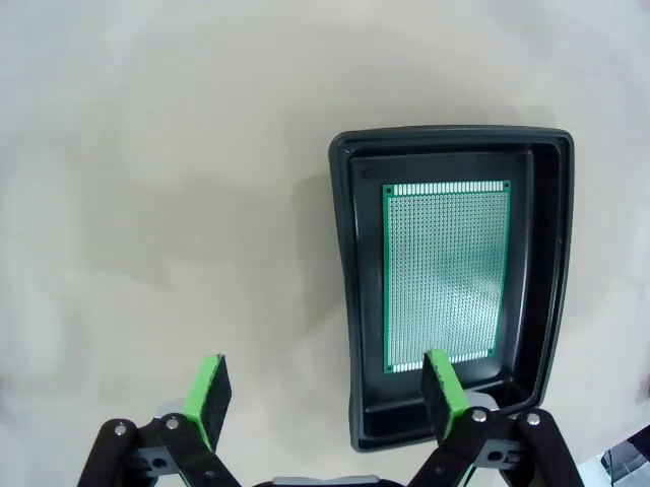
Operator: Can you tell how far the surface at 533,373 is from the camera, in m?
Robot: Maybe 0.215 meters.
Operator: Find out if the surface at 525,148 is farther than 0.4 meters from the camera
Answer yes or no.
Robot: No
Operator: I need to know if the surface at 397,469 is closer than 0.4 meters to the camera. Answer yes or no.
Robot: Yes
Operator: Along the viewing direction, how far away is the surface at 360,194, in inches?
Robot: That's 7.7 inches.
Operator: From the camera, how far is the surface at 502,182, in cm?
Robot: Roughly 19.9 centimeters from the viewpoint.
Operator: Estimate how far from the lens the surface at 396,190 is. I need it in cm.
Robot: Roughly 19.6 centimeters from the viewpoint.
